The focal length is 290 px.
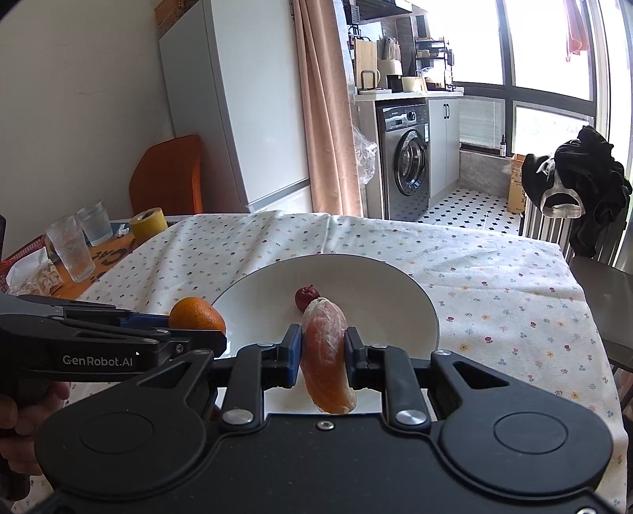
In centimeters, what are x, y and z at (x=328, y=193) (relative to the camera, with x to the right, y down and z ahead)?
(1.5, -30.4, 130.9)

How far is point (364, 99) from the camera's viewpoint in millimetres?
1387

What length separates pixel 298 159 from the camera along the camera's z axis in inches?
46.94

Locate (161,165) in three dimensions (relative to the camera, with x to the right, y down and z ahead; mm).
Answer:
(-721, -421, 1110)

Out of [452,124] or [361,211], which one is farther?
[452,124]

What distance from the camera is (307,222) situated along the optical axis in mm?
505

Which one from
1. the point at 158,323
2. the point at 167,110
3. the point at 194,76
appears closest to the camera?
the point at 158,323

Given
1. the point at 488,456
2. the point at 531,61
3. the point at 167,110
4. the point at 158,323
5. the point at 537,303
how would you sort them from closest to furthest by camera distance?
the point at 488,456 → the point at 158,323 → the point at 537,303 → the point at 167,110 → the point at 531,61

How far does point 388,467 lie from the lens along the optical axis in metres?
0.04

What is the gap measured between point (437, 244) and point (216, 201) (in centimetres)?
102.5

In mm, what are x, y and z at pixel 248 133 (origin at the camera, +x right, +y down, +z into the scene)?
(-279, -464, 982)

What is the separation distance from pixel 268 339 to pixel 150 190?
1.19m

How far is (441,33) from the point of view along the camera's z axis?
6.519 feet

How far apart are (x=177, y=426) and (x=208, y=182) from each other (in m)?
1.27

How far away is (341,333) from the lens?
0.13m

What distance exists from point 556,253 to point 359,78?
151.4 cm

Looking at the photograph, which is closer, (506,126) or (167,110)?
(167,110)

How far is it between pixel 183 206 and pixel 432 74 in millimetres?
2391

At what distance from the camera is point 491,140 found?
2.24 metres

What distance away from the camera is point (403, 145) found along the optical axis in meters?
1.69

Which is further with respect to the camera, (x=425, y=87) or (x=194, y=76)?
(x=425, y=87)

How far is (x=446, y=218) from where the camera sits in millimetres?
2077

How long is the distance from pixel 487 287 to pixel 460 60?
9.074 feet
